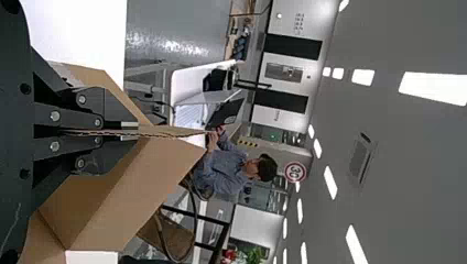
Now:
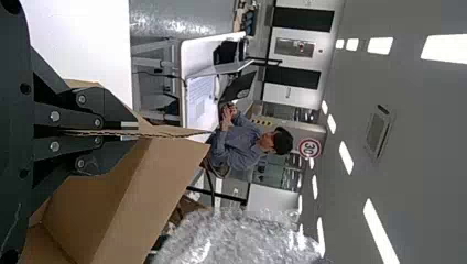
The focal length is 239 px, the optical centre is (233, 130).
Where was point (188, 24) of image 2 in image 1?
[182, 48]
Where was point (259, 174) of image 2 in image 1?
[245, 195]
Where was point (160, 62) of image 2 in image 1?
[151, 87]
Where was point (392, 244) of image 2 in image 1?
out of view
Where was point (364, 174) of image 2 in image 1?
[347, 200]
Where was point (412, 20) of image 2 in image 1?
[391, 56]
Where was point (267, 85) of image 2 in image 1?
[256, 107]
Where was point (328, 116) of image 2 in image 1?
[314, 140]
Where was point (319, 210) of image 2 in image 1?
[304, 235]
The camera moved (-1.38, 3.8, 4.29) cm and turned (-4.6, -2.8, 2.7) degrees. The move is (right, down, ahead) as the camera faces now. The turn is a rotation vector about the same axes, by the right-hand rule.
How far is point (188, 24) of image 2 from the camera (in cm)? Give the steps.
Match in image 1: (182, 48)
Lens distortion: small
Corrected for the turn = (182, 48) rotated by (4.6, 2.8, -2.7) degrees = (188, 29)
Disparity in y = 29 - 24 = 5 px, too small to triangulate
Depth: about 261.5 cm
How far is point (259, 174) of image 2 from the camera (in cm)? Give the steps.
Match in image 1: (245, 195)
Lens distortion: small
Corrected for the turn = (245, 195) rotated by (4.6, 2.8, -2.7) degrees = (259, 174)
Disparity in x = 259 - 259 = 0 px, too small to triangulate
Depth: about 1045.9 cm
